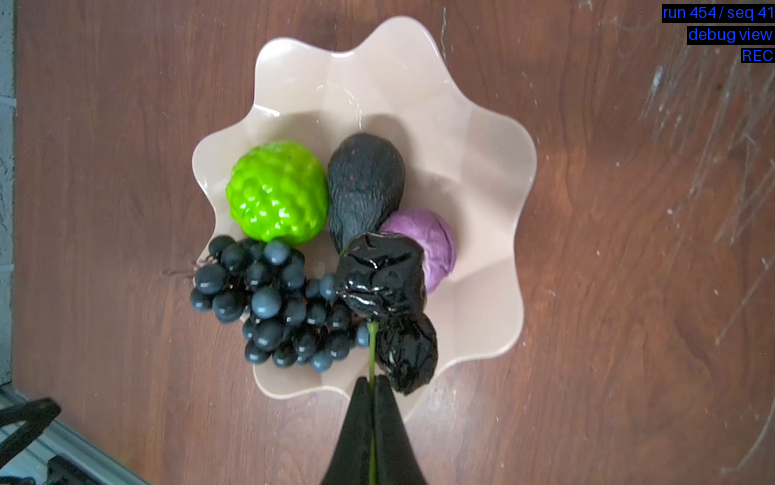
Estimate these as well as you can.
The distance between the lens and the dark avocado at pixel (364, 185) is 0.182 m.
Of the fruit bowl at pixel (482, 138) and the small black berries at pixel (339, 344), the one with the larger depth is the small black berries.
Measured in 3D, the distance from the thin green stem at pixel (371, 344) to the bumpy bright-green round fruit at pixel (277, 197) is 0.114 m.
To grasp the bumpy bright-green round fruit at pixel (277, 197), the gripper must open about 0.067 m.
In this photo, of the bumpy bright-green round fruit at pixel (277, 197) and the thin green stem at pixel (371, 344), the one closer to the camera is the thin green stem.
